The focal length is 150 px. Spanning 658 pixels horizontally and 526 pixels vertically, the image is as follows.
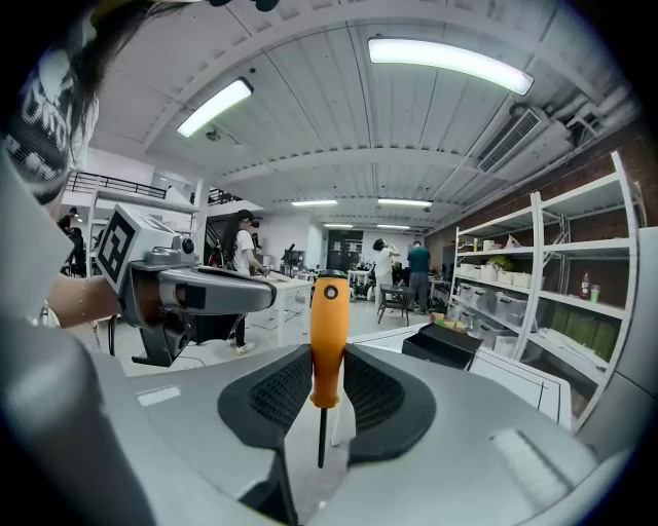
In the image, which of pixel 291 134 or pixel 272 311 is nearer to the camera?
pixel 291 134

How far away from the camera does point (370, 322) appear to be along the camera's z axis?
275.1 centimetres

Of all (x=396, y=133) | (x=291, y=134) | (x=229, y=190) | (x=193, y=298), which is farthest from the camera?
(x=229, y=190)

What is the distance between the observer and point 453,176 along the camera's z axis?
2240 mm

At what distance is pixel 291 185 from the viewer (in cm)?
359.9

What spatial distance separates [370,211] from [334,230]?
1.441 m

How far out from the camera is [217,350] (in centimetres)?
139.5

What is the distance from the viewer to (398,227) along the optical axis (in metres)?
5.223

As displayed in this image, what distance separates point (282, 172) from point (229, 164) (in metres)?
1.144

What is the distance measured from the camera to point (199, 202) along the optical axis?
2610 millimetres

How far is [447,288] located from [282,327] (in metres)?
4.177

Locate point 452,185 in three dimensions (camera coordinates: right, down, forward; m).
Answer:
(2.657, -1.734, 2.564)

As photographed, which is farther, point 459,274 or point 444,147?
point 459,274

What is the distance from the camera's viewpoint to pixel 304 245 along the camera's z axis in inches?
205.98

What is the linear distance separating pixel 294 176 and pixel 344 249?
3.070 m

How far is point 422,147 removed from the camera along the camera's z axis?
178.8 cm

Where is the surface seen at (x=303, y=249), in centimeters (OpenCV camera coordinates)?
(-84.4, -59.4, 524.6)
